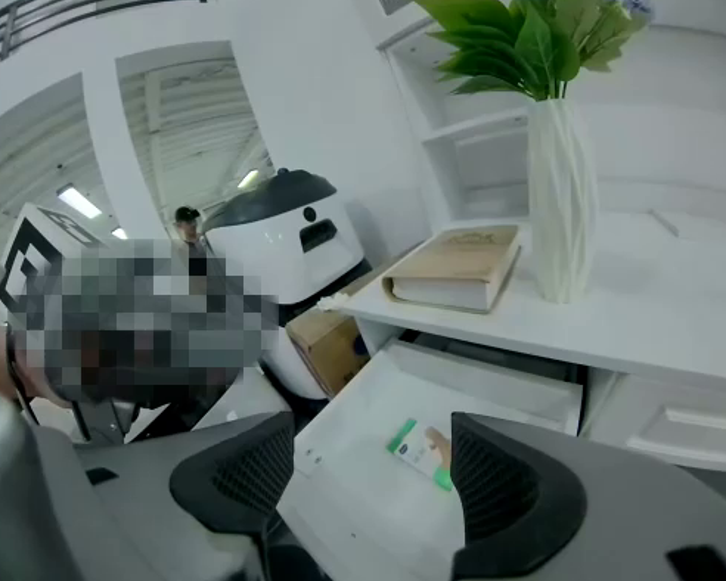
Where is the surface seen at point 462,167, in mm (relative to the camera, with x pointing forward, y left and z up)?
(655, -326, 416)

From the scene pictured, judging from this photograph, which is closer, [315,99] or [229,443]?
[229,443]

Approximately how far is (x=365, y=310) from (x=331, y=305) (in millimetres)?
243

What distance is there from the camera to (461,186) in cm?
65.8

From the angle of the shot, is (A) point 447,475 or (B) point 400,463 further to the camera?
(B) point 400,463

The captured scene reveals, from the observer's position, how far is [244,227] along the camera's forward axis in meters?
0.644

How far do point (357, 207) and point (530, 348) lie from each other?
1.016 metres

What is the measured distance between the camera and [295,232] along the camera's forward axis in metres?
0.713

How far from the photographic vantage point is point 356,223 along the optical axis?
112.2cm

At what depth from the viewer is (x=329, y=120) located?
902mm

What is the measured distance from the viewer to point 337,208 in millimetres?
843

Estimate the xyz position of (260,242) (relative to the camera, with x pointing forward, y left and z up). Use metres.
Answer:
(0.668, 0.322, 0.152)

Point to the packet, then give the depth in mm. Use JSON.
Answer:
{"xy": [418, 454], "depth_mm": 278}

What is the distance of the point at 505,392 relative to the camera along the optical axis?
0.940 ft

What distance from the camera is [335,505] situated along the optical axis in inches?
9.88

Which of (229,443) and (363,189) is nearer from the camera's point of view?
(229,443)

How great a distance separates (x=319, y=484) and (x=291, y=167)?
147.6 centimetres

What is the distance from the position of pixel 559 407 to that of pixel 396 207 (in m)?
0.877
